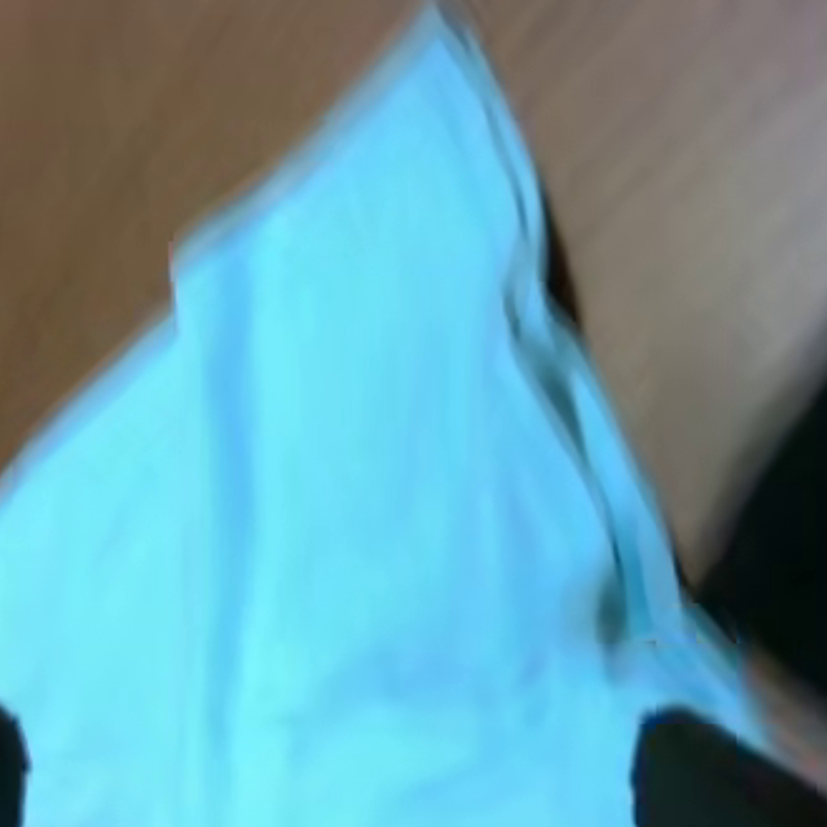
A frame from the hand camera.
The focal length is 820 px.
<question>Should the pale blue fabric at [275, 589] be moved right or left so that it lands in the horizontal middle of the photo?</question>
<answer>right</answer>
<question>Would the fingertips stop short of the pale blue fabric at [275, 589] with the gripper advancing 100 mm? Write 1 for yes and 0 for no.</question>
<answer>1</answer>
